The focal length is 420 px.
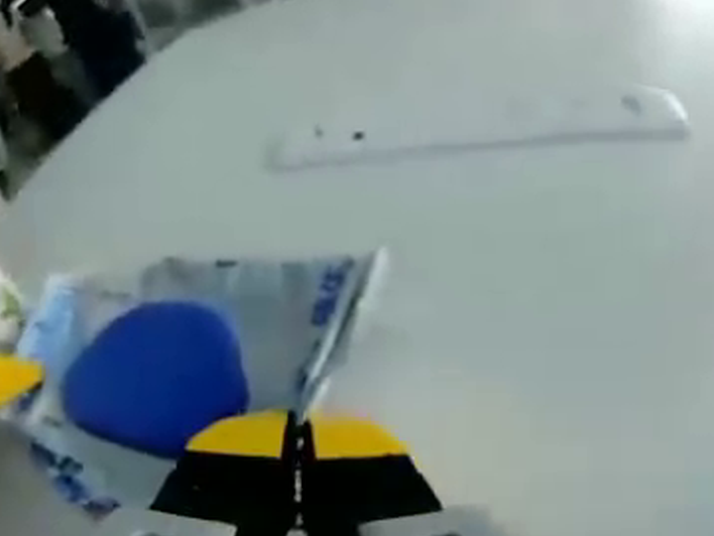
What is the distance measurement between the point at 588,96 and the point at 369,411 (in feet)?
0.831

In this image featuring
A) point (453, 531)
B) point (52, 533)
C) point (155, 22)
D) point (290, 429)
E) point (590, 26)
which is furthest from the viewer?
point (155, 22)

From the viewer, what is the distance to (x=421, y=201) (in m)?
0.226

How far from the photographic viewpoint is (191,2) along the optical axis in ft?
6.386

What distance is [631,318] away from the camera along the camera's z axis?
14.9 cm

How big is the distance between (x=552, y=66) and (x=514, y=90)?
53mm

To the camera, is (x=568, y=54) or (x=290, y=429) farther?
(x=568, y=54)

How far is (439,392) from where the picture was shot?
0.513ft

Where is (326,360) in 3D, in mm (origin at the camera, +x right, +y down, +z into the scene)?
(-10, 32, 143)

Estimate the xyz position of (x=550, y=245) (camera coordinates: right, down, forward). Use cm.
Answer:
(9.2, -0.9, 18.5)

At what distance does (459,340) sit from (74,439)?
18.6cm

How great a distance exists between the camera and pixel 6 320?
0.636ft

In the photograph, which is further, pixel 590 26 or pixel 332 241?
pixel 590 26

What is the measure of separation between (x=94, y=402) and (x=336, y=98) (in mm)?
289

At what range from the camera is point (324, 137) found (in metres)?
0.295

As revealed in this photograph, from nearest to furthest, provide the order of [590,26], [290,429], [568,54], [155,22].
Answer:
[290,429]
[568,54]
[590,26]
[155,22]

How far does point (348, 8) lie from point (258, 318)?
1.736 feet

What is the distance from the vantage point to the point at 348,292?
160 millimetres

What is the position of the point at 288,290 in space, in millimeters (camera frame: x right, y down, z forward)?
(-28, 10, 171)

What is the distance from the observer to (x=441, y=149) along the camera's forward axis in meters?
0.252

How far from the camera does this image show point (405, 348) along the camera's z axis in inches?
6.79

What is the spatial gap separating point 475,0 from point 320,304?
45.9cm
